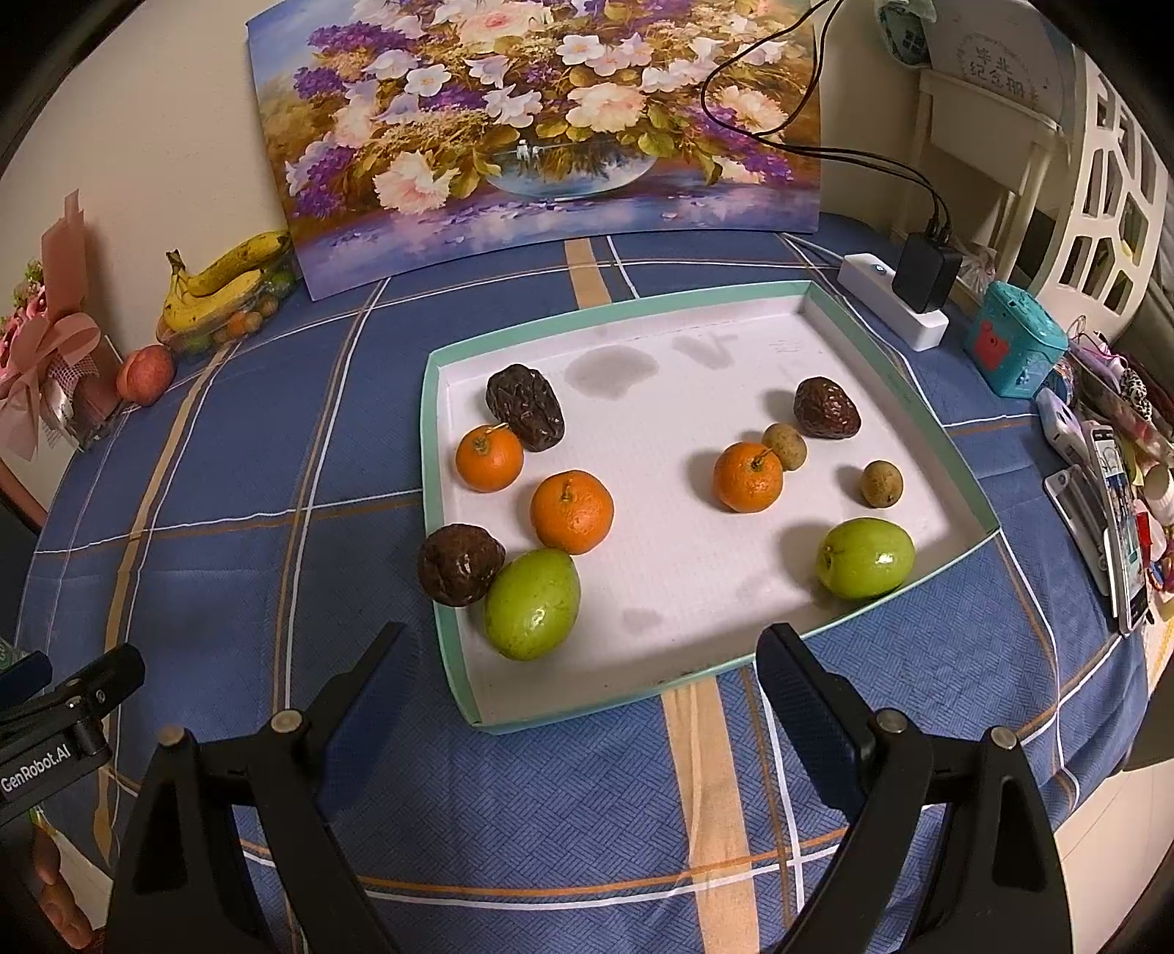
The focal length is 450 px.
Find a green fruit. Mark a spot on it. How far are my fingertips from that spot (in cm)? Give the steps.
Where the fingertips would meet: pixel (589, 628), depth ≈ 12.9 cm
Green fruit: pixel (532, 604), depth ≈ 17.3 cm
Forward = object depth - fingertip depth = 17.3 - 12.9 = 4.4 cm
Right of the fingertips ≈ -2.2 cm
Down from the fingertips ≈ 0.3 cm
Total distance = sqrt(forward^2 + right^2 + down^2) = sqrt(4.4^2 + (-2.2)^2 + 0.3^2) = 4.9 cm
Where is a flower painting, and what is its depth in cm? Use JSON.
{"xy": [425, 130], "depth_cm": 30.5}
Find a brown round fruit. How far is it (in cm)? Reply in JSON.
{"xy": [882, 485], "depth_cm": 20.4}
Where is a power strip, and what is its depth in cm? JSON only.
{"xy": [866, 276], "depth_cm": 32.0}
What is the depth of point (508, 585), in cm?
17.6
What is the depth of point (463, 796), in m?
0.16
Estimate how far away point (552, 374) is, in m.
0.29
